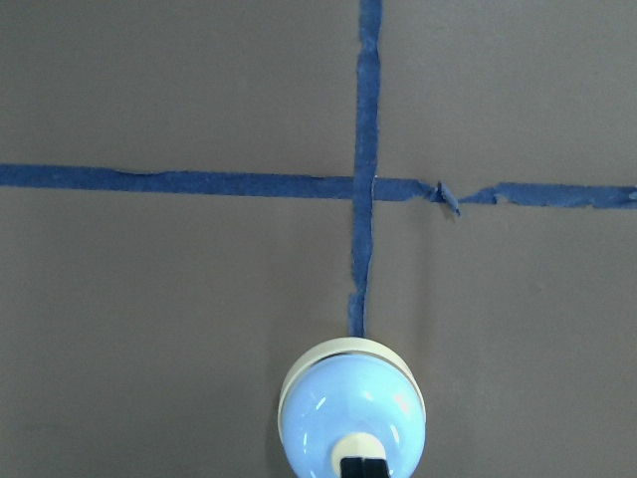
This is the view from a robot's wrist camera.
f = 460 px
* **the light-blue bell at (338, 404) compared to pixel (63, 192), nearer:** the light-blue bell at (338, 404)
* **pixel (488, 267) depth from viewpoint:** 20.8 cm
* **pixel (353, 252) distance from viewpoint:** 20.7 cm
* **camera-to-pixel (577, 423) distance:** 21.5 cm
